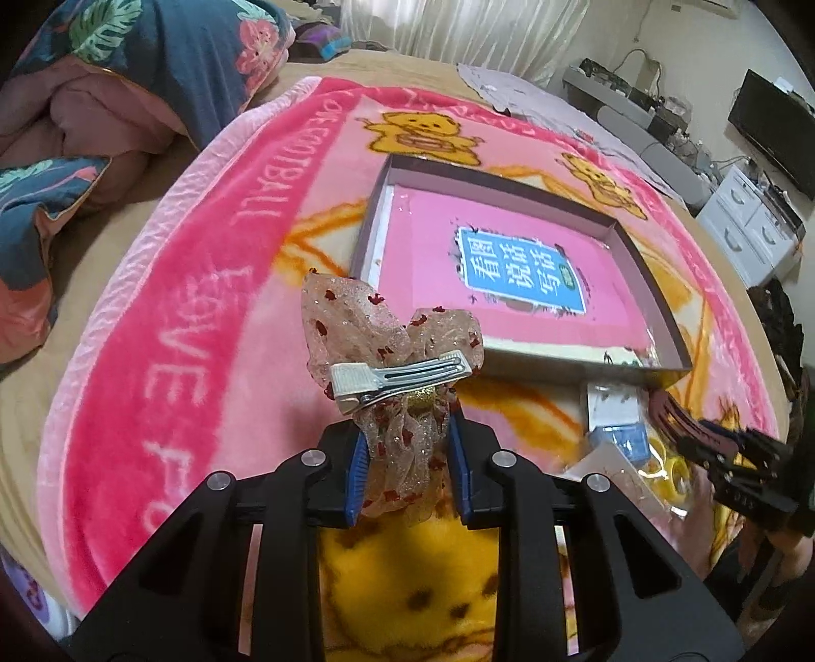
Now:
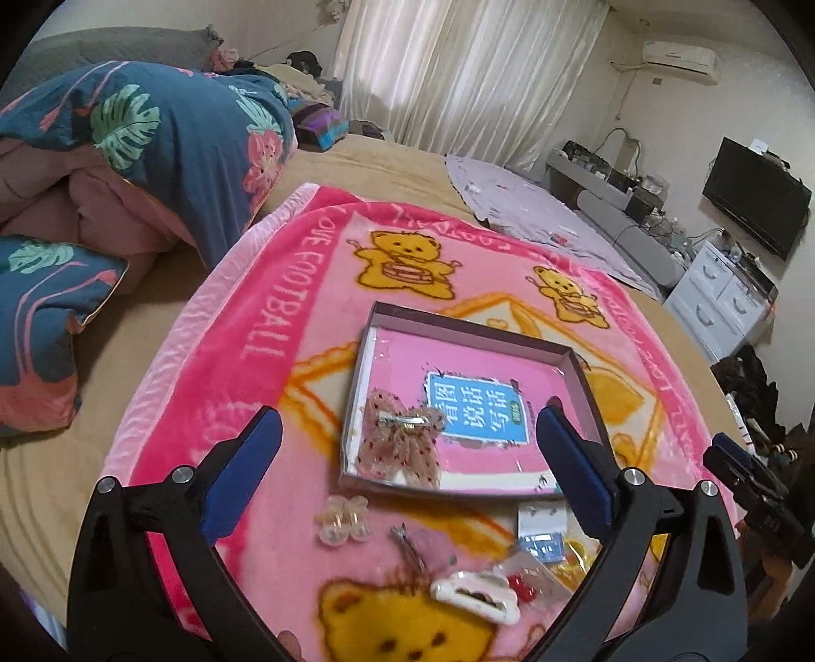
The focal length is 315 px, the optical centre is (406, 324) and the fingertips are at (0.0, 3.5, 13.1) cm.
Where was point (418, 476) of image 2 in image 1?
[456, 338]
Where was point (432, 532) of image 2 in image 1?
[480, 416]
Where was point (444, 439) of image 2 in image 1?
[486, 297]
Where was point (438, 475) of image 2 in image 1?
[483, 339]
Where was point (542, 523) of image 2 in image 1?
[614, 412]
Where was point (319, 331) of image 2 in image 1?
[325, 190]
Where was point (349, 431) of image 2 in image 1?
[362, 285]
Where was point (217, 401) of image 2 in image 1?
[200, 273]
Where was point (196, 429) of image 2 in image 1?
[172, 306]
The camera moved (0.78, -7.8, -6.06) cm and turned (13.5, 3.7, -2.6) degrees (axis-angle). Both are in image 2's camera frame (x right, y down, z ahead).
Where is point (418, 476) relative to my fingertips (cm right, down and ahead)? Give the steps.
Same point in image 1: (456, 338)
Lens distortion: too large to triangulate
Depth ~ 24.4 cm
Right of the camera ~ 1.0 cm
Down from the camera ~ 12.9 cm
From the fingertips = (right, down, depth) - fingertips = (1.0, 12.9, 24.4) - (0.0, 3.5, 13.1) = (1.0, 9.4, 11.3) cm
Between the fingers? no
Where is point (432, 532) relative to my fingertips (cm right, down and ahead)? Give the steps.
Same point in image 1: (480, 416)
Lens distortion: large, but it mostly cancels out here
Without the rotation = (480, 416) rotated by (-13.5, -3.7, 2.6) degrees = (459, 506)
Parallax in x = 459 - 432 = 27 px
Pixels from centre = 459 - 406 = 53 px
Depth = (focal length * move right - pixels from centre * move ahead) / parallax = (315 * 0.78 - 53 * (-6.06)) / 27 = (245.7 - (-321.18)) / 27 = 566.88 / 27 = 21.0 cm
Right of the camera ~ 2.1 cm
Down from the camera ~ 16.6 cm
From the fingertips = (right, down, depth) - fingertips = (2.1, 16.6, 21.0) - (0.0, 3.5, 13.1) = (2.1, 13.1, 7.9) cm
Between the fingers? no
